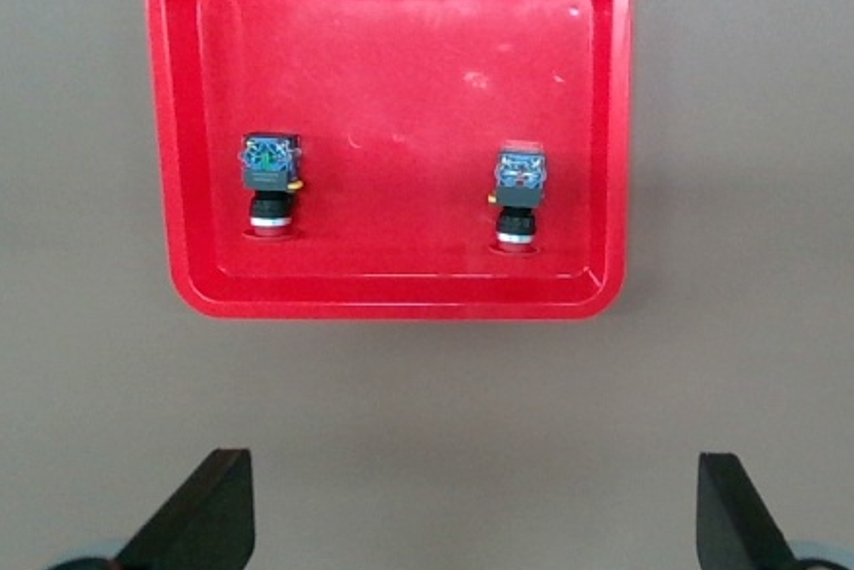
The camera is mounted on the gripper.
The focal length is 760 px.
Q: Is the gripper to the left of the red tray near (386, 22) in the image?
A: No
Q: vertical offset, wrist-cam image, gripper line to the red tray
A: 14.4 cm up
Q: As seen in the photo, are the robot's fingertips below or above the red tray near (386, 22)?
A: Below
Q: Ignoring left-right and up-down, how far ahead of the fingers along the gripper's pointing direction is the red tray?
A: 38.9 cm
